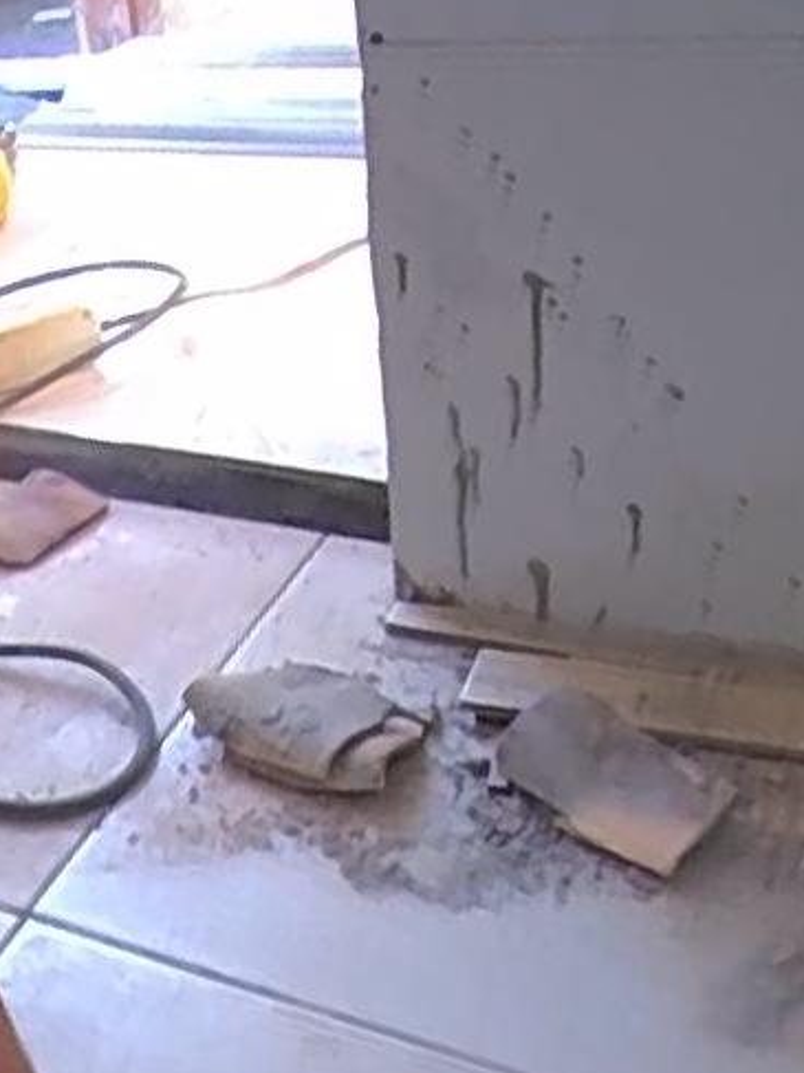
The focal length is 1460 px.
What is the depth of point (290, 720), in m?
0.632
